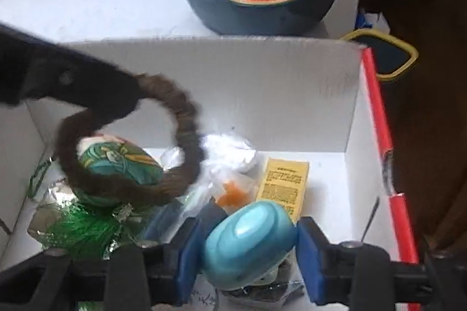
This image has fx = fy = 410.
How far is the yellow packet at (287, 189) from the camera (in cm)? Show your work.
Physical size ≈ 3.1 cm
Edges: (261, 183), (304, 193)
Size in the image = √((304 − 261)² + (193 − 183)²) = 44 px
Depth = focal length × physical size ÷ size in the image = 410 × 3.1 ÷ 44 = 28.9 cm
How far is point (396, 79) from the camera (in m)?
1.171
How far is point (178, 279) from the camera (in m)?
0.094
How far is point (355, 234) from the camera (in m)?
0.285
